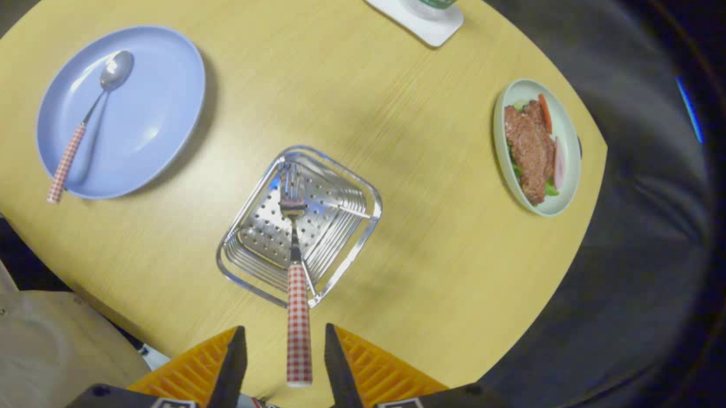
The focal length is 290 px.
### Between the fork @ x=297, y=270 and the blue plate @ x=160, y=112, which is at greater depth?
I'd go with the blue plate.

### Looking at this photo, what's the depth of the spoon @ x=88, y=121?
Roughly 189 mm from the viewpoint.

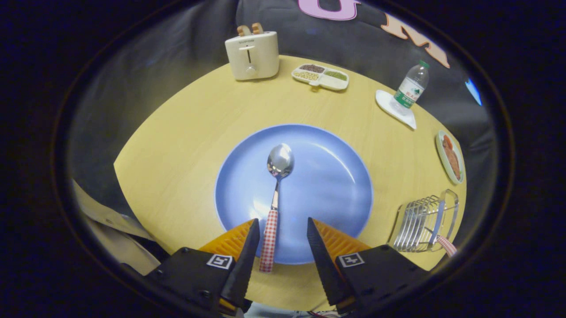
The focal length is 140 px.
### Between the round wooden table @ x=185, y=145 and the metal spoon @ x=275, y=194, which is at greater depth?
I'd go with the round wooden table.

### Looking at this photo, what's the depth of the divided snack tray @ x=320, y=76?
Roughly 327 mm from the viewpoint.

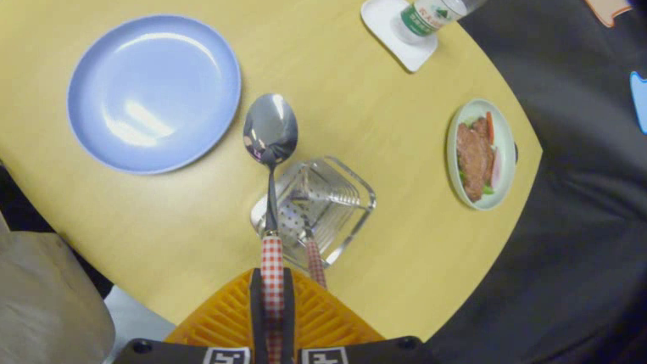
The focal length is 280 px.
### Between the white coaster @ x=382, y=20 and the tabletop @ x=150, y=238, which is at greater depth?
I'd go with the white coaster.

### Looking at this photo, what's the depth of point x=292, y=45?
Roughly 327 mm from the viewpoint.

